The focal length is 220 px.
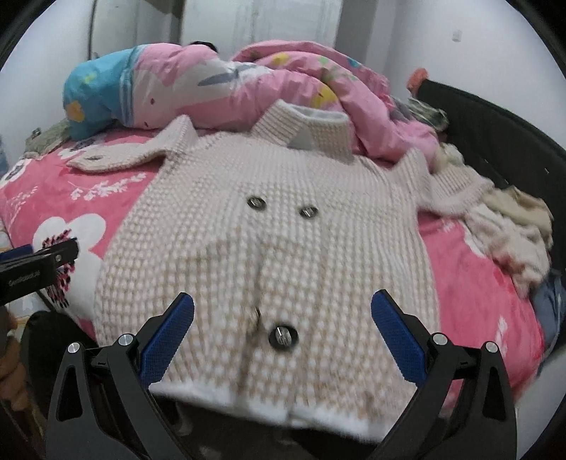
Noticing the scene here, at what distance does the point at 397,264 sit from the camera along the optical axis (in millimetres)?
250

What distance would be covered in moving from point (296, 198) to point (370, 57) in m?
2.829

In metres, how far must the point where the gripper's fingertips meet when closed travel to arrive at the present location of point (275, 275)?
0.094

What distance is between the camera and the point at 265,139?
49.7 centimetres

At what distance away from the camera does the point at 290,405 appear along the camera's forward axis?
152 millimetres

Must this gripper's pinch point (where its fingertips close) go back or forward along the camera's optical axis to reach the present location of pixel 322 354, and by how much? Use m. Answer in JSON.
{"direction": "forward", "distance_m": 0.048}

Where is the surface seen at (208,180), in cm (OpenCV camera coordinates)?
(-11.7, -8.8, 33.7)

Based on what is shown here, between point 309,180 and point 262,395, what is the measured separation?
1.086 feet

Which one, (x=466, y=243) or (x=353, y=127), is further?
(x=353, y=127)

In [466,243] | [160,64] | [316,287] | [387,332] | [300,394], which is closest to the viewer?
[387,332]

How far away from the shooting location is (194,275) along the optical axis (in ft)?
0.674

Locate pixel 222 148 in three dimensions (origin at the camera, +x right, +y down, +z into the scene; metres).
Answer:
(-0.127, -0.189, 0.442)

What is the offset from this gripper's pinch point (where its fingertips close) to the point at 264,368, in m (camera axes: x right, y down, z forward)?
(-0.015, 0.081, 0.036)

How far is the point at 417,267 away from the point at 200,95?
59.6 cm

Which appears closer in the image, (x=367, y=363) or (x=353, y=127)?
(x=367, y=363)

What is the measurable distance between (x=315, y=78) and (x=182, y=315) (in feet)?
2.015

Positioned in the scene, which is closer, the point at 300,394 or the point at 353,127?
the point at 300,394

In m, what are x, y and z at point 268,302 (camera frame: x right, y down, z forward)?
(-0.011, 0.066, 0.202)

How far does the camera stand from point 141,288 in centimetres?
19.2

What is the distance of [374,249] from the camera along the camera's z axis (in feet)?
0.873

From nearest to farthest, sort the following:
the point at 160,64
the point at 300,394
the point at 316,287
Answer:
the point at 300,394 → the point at 316,287 → the point at 160,64

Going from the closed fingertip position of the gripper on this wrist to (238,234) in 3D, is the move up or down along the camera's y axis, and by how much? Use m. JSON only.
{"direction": "up", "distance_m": 0.036}

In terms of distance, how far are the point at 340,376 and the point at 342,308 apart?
7.2cm

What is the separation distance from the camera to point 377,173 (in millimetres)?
437

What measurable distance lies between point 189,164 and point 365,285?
349 mm

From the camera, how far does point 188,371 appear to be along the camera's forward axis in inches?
6.33

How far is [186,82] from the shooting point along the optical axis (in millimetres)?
429
